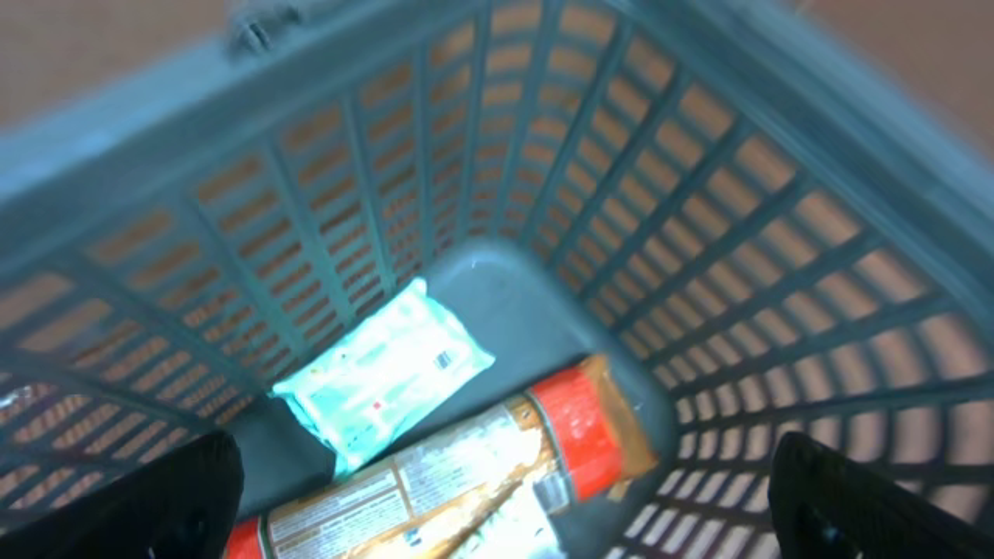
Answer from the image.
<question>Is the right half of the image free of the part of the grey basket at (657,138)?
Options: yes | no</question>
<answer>no</answer>
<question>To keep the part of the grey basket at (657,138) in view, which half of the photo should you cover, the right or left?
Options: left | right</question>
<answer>left</answer>
